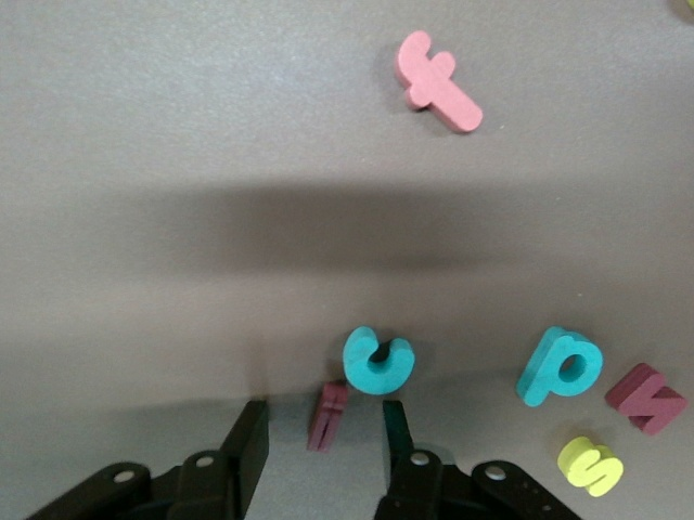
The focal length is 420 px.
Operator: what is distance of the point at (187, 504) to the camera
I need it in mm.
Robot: roughly 90 mm
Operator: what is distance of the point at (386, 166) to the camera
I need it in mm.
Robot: roughly 136 mm
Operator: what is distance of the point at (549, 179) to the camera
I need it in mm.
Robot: roughly 142 mm
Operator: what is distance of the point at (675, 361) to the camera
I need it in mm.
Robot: roughly 168 mm
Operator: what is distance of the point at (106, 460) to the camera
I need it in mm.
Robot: roughly 157 mm
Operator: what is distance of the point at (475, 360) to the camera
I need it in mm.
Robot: roughly 159 mm
